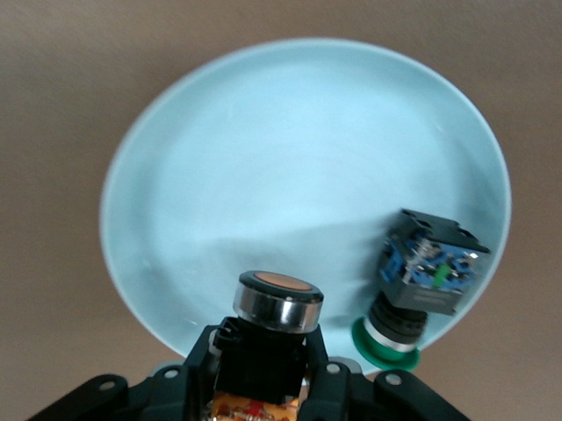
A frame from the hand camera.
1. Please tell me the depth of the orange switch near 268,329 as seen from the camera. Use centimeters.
approximately 13.2 centimeters
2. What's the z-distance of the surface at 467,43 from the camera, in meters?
approximately 0.134 meters
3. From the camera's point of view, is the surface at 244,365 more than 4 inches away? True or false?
true
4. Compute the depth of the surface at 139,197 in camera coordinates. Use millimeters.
approximately 151 millimeters
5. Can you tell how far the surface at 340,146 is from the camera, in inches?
approximately 5.9 inches
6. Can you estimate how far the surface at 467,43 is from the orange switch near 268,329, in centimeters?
approximately 13.7 centimeters
